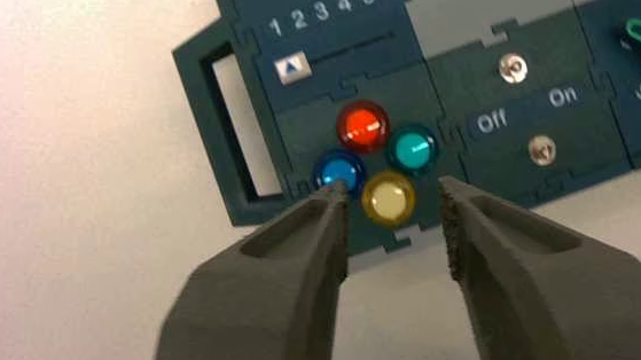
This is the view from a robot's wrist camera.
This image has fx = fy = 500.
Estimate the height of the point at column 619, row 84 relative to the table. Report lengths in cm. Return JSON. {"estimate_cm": 8.8}
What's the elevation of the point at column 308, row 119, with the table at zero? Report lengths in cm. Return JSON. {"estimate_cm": 8.8}
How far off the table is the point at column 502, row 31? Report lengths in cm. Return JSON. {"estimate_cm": 8.7}
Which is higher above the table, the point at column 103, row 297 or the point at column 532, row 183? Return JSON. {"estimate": "point at column 532, row 183"}
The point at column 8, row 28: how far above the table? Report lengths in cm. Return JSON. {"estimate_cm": 0.0}
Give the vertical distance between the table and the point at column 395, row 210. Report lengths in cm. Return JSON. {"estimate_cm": 9.6}
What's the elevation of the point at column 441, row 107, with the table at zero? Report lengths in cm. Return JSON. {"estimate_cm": 8.7}
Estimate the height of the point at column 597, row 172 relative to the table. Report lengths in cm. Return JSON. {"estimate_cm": 8.7}
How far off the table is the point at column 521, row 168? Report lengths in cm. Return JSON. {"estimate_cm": 8.8}
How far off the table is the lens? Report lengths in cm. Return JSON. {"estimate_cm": 39.6}
